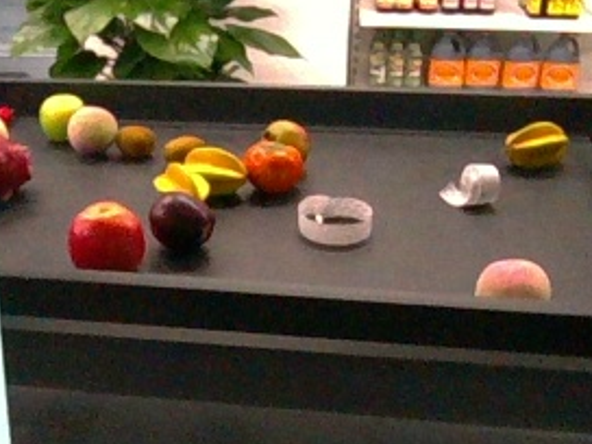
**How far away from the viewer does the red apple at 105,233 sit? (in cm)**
About 104.2cm.

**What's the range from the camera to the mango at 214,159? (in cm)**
About 128.3cm.

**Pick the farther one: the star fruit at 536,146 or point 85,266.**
The star fruit at 536,146.

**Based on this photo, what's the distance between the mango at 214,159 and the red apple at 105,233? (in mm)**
About 285mm.

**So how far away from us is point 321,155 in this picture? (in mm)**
About 1423mm.

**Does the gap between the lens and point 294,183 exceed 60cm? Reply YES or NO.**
YES.

